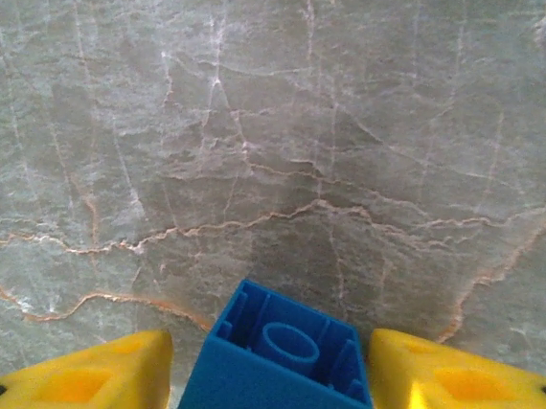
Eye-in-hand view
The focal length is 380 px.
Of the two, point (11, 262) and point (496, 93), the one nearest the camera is point (496, 93).
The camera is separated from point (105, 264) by 10 centimeters.
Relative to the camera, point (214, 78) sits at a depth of 9 centimeters.
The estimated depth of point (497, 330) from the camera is 9 centimeters.
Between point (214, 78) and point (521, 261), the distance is 8 centimeters.
